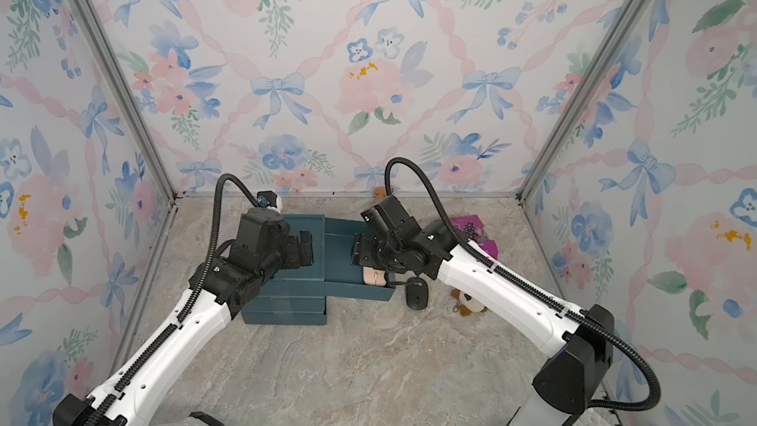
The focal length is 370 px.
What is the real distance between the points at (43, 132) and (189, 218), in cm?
50.8
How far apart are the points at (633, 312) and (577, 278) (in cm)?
20.4
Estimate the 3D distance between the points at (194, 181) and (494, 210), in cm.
99.2
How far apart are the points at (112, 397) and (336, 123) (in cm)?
87.5
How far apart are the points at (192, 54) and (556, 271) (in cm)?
118.0
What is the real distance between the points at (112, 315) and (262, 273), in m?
0.585
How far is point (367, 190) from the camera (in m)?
1.259
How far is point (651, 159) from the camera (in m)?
0.787
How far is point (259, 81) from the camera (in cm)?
97.6
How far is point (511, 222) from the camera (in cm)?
116.9
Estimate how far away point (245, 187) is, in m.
0.628
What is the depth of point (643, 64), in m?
0.811
